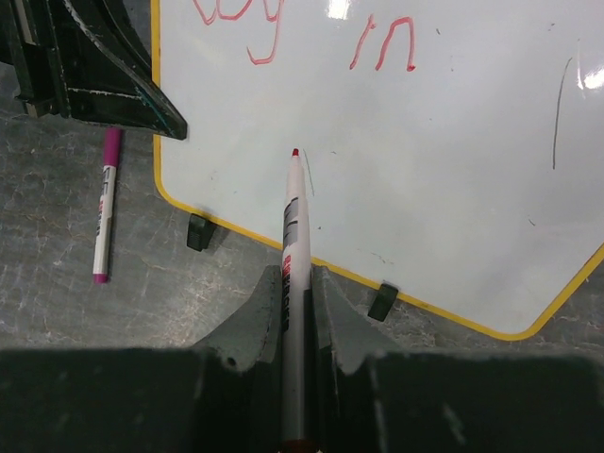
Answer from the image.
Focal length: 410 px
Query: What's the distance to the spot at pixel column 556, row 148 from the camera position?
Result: 0.224 m
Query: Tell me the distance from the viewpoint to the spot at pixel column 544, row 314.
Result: 0.286 m
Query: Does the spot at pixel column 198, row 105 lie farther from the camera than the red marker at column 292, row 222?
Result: yes
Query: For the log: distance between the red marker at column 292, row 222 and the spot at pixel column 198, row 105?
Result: 0.151 m
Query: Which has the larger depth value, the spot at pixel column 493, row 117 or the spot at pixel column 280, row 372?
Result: the spot at pixel column 493, row 117
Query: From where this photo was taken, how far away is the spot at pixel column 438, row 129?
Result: 0.236 m
